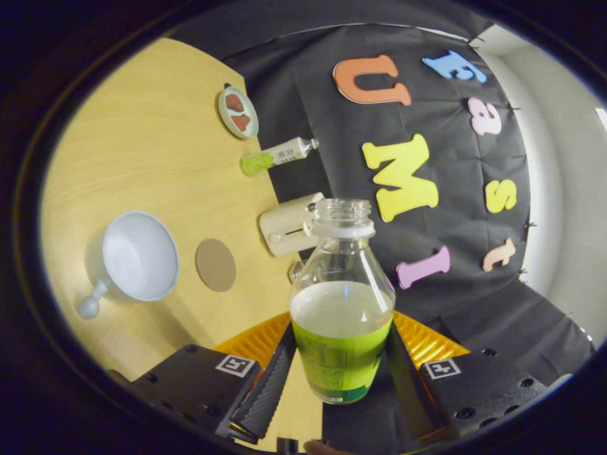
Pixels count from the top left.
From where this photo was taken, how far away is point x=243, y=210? 50.8 cm
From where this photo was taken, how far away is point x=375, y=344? 8.6 cm
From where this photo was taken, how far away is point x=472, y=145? 58.3 cm
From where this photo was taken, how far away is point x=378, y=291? 8.9 cm
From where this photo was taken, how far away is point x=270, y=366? 7.1 cm
